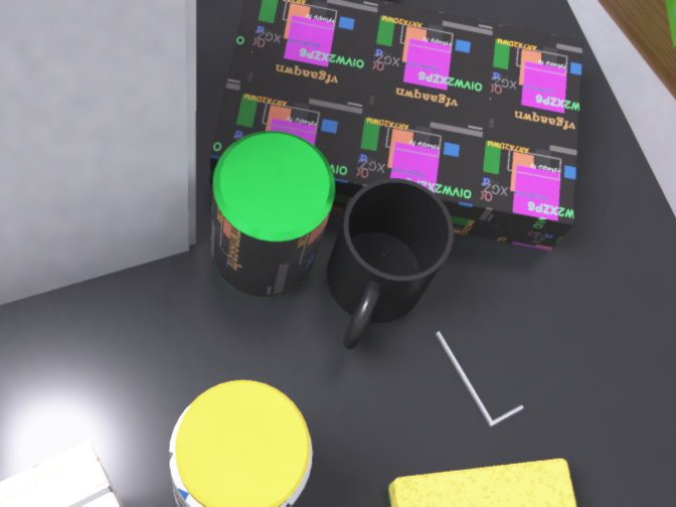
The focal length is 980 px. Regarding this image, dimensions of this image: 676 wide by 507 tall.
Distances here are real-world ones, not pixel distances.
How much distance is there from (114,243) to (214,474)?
0.630 feet

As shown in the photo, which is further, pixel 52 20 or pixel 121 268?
pixel 121 268

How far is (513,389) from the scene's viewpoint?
0.674 metres

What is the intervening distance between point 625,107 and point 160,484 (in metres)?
1.172

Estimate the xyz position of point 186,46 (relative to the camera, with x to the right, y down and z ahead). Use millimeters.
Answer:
(-71, -96, 454)

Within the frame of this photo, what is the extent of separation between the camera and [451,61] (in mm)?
709

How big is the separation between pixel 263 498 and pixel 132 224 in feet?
0.663

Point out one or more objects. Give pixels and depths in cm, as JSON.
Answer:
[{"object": "box", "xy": [416, 107], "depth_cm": 69.1}, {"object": "can", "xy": [269, 211], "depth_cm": 57.8}, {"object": "hex key", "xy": [472, 389], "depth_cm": 66.7}, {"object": "mug", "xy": [391, 244], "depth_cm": 69.8}]

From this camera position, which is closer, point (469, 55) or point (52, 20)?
point (52, 20)

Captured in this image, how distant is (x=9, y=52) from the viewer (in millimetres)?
404

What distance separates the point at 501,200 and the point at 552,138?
0.066m

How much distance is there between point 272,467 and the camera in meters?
0.500

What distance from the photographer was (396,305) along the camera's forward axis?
0.645 m

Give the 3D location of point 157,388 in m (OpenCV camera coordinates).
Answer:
(-0.119, 0.089, 0.641)

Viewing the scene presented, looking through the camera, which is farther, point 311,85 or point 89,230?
point 311,85

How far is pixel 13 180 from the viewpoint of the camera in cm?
50.2

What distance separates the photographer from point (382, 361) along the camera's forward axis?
669mm

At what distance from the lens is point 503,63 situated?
71.4 cm
